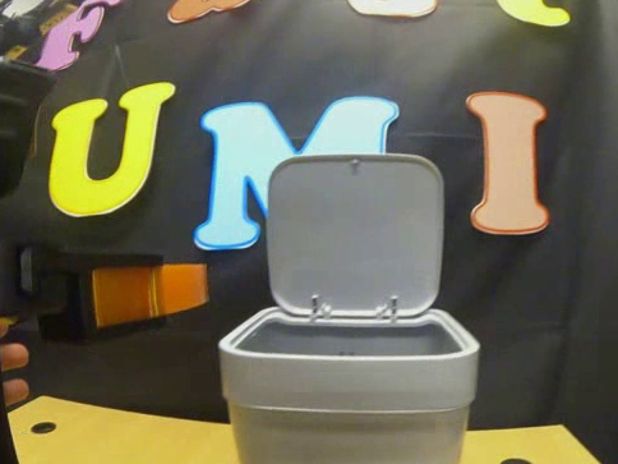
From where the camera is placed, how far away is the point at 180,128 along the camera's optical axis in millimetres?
745

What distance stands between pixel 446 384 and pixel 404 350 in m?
0.191

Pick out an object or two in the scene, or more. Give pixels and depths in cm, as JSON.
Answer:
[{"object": "lid", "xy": [354, 230], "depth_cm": 43.9}, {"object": "bin", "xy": [350, 454], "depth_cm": 24.7}]

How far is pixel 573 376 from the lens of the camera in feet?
2.003

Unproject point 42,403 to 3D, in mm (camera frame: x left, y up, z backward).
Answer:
(597, -372, -678)

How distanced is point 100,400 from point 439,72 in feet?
3.318

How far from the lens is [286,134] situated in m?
0.711

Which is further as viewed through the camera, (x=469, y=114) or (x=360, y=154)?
(x=469, y=114)

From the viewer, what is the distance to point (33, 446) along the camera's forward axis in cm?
45.2

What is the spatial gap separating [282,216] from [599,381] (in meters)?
0.663

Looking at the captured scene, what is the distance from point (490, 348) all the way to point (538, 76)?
0.618 meters

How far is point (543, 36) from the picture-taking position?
67.9 cm

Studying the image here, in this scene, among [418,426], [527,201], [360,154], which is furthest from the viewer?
[527,201]

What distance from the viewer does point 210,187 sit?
2.381 ft

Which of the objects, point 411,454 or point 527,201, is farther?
point 527,201

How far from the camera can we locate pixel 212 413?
0.697 meters

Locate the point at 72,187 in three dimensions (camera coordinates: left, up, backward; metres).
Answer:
(0.500, 0.132, -0.763)

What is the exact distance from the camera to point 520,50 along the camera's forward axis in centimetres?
68.2
